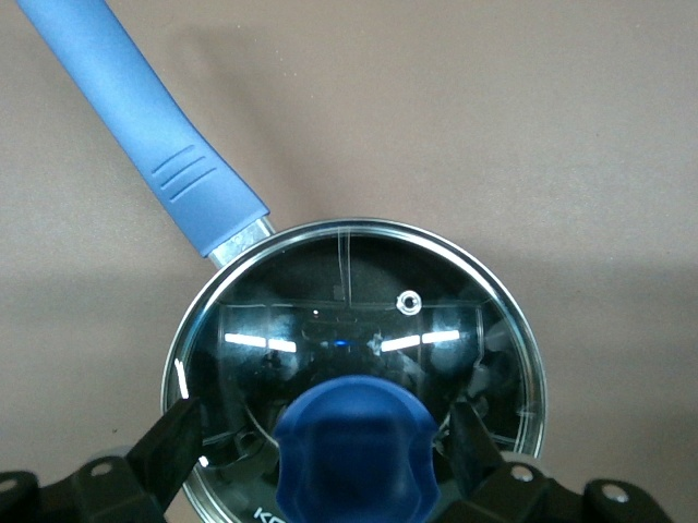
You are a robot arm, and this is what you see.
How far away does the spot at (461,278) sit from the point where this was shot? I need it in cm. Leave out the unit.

17.6

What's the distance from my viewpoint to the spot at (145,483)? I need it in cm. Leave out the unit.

11.0

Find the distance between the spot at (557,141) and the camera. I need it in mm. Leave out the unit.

268

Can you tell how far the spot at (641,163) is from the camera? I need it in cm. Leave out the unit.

26.9

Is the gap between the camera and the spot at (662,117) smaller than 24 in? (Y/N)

Y

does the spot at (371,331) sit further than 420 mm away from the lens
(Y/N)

N

